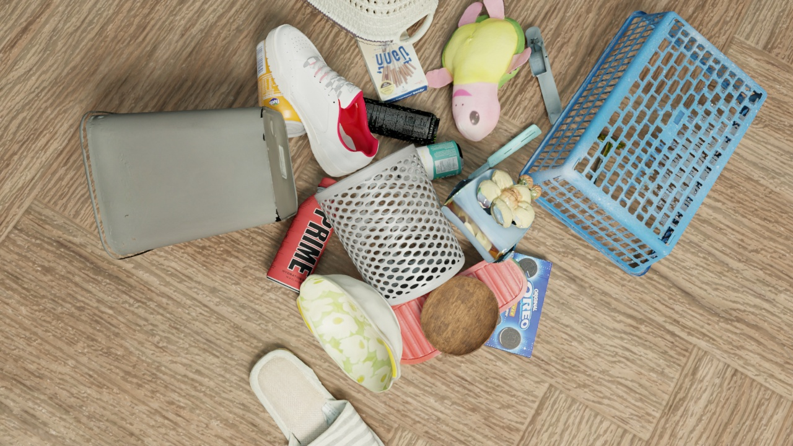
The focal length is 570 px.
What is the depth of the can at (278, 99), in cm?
89.1
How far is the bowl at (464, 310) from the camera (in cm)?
80.2
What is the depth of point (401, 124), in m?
0.872
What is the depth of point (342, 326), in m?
0.764
